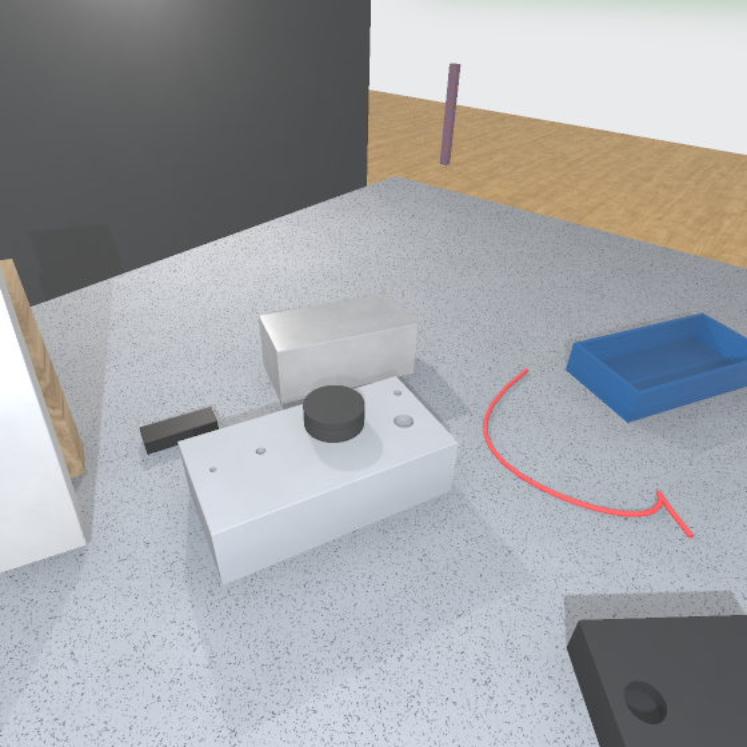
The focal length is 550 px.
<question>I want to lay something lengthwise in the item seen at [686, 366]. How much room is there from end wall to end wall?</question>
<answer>roughly 16.3 cm</answer>
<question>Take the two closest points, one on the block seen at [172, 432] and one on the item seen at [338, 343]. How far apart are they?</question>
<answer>roughly 5.9 cm</answer>
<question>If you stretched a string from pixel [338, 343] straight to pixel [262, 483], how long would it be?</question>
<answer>roughly 16.5 cm</answer>
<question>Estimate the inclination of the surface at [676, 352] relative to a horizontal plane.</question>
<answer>roughly 0 degrees</answer>
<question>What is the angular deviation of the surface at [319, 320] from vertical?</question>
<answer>roughly 90 degrees</answer>
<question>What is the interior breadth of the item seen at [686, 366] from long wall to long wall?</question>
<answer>roughly 7.7 cm</answer>
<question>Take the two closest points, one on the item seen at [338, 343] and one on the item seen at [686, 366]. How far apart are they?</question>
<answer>roughly 15.3 cm</answer>
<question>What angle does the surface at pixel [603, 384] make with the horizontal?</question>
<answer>roughly 90 degrees</answer>
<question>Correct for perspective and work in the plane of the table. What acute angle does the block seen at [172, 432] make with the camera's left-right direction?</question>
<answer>roughly 29 degrees</answer>
